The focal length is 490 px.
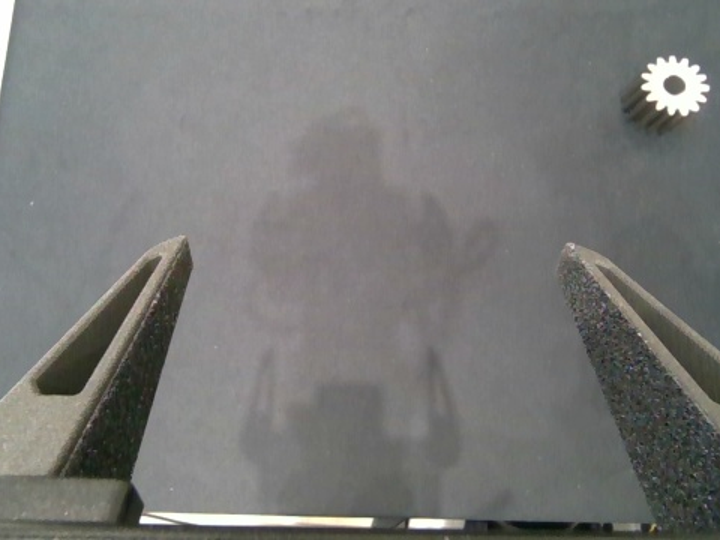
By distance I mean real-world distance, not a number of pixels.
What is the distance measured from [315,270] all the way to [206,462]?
0.451ft

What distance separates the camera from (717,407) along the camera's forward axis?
78mm

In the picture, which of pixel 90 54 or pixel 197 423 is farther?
pixel 90 54

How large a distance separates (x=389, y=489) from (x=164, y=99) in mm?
301

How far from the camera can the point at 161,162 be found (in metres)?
0.328

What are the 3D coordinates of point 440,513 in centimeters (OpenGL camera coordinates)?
(4.8, -14.6, -29.4)

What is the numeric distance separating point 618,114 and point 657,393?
31.5cm

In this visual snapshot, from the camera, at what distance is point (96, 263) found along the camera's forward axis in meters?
0.314

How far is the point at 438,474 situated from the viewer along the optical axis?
298 millimetres

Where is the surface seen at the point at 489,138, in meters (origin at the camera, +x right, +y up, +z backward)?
(0.089, 0.090, -0.339)

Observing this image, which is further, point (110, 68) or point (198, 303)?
point (110, 68)

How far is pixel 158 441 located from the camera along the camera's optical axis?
0.295 m

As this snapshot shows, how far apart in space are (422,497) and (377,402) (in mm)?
61

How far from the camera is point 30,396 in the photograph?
0.234ft

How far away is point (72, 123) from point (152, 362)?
0.310m

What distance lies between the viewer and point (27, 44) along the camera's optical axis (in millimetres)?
342

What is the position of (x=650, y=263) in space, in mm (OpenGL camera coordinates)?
(189, 4, -326)

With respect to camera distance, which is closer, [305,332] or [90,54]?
[305,332]

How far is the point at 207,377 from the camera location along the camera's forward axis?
0.997 feet

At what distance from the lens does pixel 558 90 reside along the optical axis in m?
0.347

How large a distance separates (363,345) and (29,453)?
0.829 ft
